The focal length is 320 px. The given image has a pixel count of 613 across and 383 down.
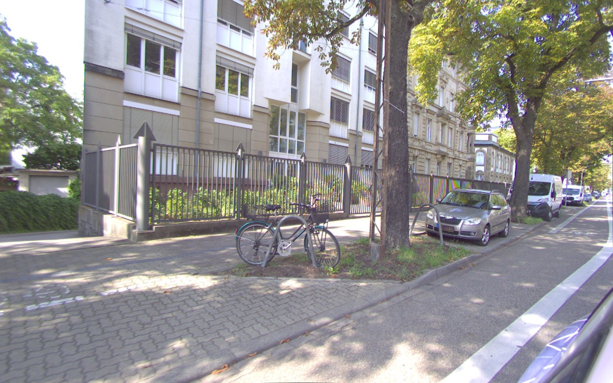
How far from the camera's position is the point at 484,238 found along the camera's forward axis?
872 centimetres

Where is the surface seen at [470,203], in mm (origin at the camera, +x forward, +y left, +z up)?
(10394, -5521, -501)

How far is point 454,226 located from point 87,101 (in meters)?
12.4

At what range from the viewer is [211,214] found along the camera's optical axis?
388 inches

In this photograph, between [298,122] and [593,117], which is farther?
[593,117]

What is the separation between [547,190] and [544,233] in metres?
6.61

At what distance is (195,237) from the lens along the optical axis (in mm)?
7213

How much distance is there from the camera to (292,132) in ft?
70.1

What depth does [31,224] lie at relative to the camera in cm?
1419

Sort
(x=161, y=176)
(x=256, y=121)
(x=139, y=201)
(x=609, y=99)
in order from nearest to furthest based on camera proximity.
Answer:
(x=139, y=201)
(x=161, y=176)
(x=256, y=121)
(x=609, y=99)

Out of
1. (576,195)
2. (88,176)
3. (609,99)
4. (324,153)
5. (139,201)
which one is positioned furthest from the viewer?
(576,195)

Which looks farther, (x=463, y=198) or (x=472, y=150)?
(x=472, y=150)

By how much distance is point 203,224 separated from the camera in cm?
772

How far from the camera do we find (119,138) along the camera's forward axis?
320 inches

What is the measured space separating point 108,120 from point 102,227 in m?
4.64

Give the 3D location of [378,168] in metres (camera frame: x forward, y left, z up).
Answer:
(5.82, -1.39, 0.34)

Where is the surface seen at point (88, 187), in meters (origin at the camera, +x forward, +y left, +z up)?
(10.34, 6.98, 0.03)

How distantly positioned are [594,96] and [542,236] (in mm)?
22253

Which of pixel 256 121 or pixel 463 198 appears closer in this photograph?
pixel 463 198

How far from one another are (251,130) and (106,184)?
812 cm

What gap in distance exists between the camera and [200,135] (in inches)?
550

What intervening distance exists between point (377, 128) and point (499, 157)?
56.0 meters

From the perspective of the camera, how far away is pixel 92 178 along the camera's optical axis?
997 centimetres
